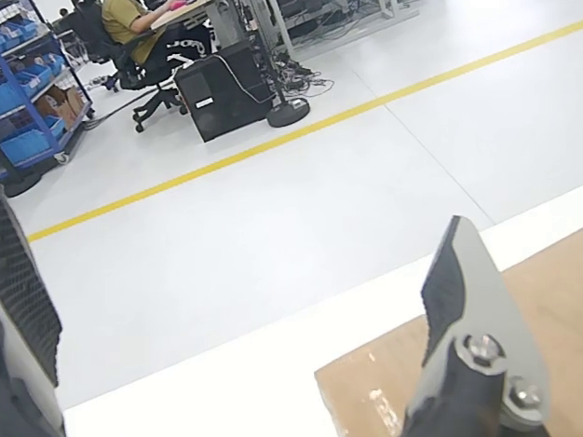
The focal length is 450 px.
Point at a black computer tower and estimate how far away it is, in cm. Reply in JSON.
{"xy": [225, 90], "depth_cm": 264.1}
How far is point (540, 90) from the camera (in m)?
1.788
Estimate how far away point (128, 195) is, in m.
2.610
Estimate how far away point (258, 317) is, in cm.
141.9
